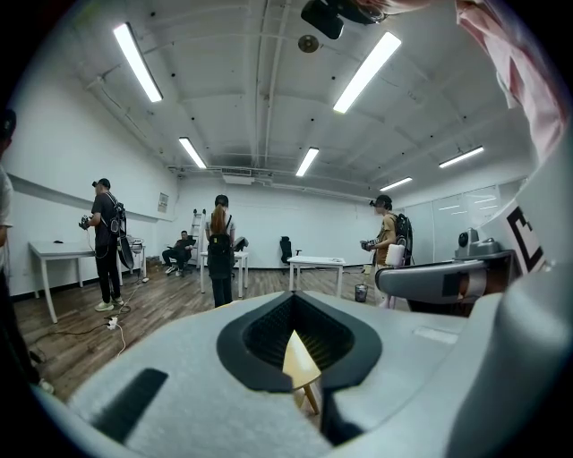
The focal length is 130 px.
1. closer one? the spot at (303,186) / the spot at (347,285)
The spot at (347,285) sits closer.
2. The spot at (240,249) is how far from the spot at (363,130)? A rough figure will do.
It comes to 14 ft.
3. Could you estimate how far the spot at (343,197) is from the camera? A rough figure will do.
16 ft from the camera.
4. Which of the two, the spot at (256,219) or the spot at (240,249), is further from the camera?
I'd go with the spot at (256,219).
